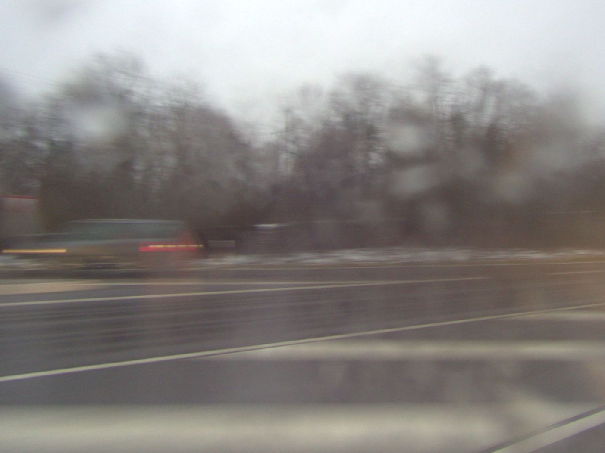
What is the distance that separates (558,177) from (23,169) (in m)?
28.5

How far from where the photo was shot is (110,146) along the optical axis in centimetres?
2635

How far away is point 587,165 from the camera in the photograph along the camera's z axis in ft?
90.9

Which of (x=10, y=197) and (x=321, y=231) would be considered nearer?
(x=10, y=197)

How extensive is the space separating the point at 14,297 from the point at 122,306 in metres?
2.35

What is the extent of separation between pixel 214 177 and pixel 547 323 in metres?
16.7

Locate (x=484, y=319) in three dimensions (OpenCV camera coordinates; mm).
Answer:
(2939, 1444, 6737)

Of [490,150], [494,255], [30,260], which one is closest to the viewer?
[30,260]

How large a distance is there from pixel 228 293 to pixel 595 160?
29.2 m

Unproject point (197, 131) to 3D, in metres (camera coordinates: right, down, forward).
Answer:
(-5.09, -4.43, 20.85)

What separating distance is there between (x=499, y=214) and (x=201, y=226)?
1689 centimetres

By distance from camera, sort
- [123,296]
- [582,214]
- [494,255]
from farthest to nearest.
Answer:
[582,214]
[494,255]
[123,296]

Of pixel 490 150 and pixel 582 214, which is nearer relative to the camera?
pixel 490 150

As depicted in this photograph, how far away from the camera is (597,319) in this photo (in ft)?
22.8

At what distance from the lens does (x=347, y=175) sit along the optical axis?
22.6 metres

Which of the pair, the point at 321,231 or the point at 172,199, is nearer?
the point at 172,199

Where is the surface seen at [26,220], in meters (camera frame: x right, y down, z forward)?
(-10.91, -0.24, 17.25)

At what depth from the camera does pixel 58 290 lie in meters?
8.93

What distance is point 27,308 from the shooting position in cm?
750

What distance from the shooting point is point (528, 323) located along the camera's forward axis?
6759 mm

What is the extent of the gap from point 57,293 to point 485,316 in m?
8.20

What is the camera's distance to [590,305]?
758cm

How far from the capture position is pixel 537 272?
24.7 m
